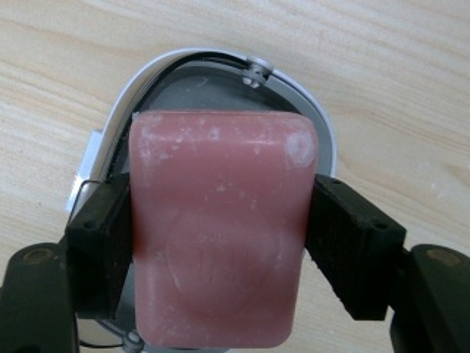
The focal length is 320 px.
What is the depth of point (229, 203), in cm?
8.1
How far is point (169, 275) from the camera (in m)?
0.085
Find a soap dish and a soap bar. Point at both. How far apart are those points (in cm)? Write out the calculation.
Soap dish: at (122, 124), depth ≈ 15.0 cm
Soap bar: at (218, 227), depth ≈ 8.2 cm
Offset in the image plane ≈ 5.4 cm
Depth offset = 15.0 - 8.2 = 6.8 cm
Straight-line distance = √(offset in the image plane² + depth offset²) = √(5.4² + 6.8²) = 8.7 cm
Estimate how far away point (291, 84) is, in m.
0.149
